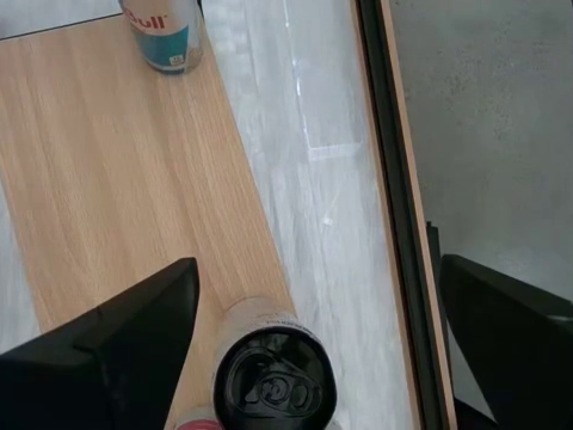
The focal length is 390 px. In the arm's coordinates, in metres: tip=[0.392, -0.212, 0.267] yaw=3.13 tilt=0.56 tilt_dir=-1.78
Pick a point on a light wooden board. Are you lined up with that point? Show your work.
Light wooden board: at (130, 190)
Where the gripper would land: (259, 287)
Gap right in the image ~ -0.109 m
Gap up in the image ~ 0.078 m
Image right, in the arm's axes = (cos(yaw), sin(yaw)) = (cos(3.13), sin(3.13)) = (-1.000, 0.012)
Image up, in the arm's axes = (-sin(yaw), cos(yaw)) = (-0.012, -1.000)
Move = gap right * image right + gap up * image up = -0.109 * (-1.000, 0.012) + 0.078 * (-0.012, -1.000) = (0.108, -0.079) m
Target = tip + move = (0.392, -0.212) + (0.108, -0.079) = (0.500, -0.291) m
Distance to move = sqrt(0.108**2 + (-0.079)**2) = 0.134 m
Lined up (within 0.02 m)? 0.134 >= 0.02, so no
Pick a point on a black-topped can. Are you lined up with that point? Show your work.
Black-topped can: at (273, 372)
Where the gripper would land: (259, 287)
Gap right in the image ~ -0.005 m, ignoring height (the point only appears right of the landing spot because of the viewpoint)
Gap up in the image ~ -0.037 m
Image right, in the arm's axes = (cos(yaw), sin(yaw)) = (cos(3.13), sin(3.13)) = (-1.000, 0.012)
Image up, in the arm's axes = (-sin(yaw), cos(yaw)) = (-0.012, -1.000)
Move = gap right * image right + gap up * image up = -0.005 * (-1.000, 0.012) + (-0.037) * (-0.012, -1.000) = (0.005, 0.037) m
Target = tip + move = (0.392, -0.212) + (0.005, 0.037) = (0.397, -0.175) m
Distance to move = sqrt(0.005**2 + 0.037**2) = 0.037 m
Lined up (within 0.02 m)? 0.037 >= 0.02, so no
